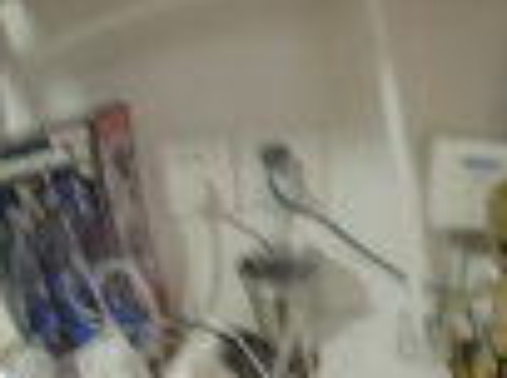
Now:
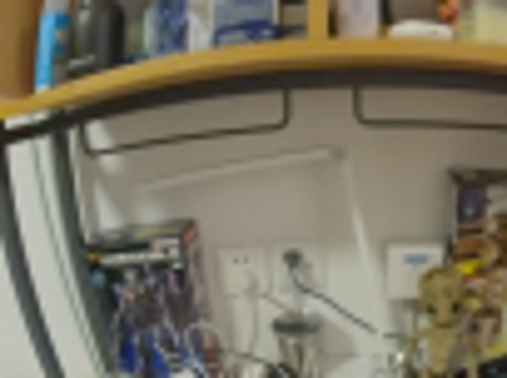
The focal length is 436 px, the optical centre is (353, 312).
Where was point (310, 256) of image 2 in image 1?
[302, 152]
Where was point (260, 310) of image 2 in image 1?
[223, 241]
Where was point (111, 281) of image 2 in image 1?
[4, 203]
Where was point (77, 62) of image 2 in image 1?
out of view
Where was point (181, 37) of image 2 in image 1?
out of view
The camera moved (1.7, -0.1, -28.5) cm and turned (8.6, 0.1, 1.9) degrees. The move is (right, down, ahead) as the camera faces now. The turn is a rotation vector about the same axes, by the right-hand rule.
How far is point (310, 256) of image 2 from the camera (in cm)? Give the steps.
In image 1: (302, 152)
Lens distortion: too large to triangulate
Estimated depth ≈ 73.0 cm
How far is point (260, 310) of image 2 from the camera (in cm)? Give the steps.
In image 1: (223, 241)
Lens distortion: too large to triangulate
Estimated depth ≈ 77.4 cm
